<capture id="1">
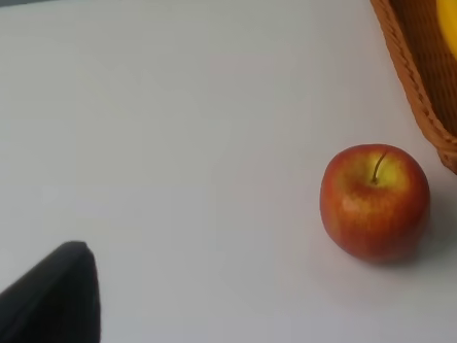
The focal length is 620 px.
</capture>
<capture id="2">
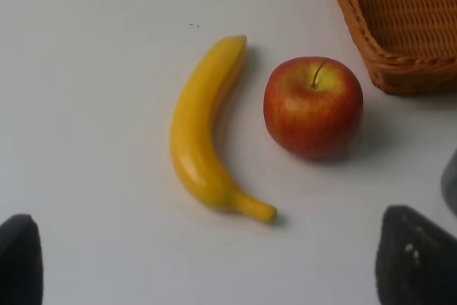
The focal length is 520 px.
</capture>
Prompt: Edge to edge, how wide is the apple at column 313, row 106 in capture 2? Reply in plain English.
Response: My estimate is 76 mm.

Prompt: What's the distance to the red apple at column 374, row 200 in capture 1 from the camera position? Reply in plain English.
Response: The camera is 418 mm from the red apple at column 374, row 200 in capture 1.

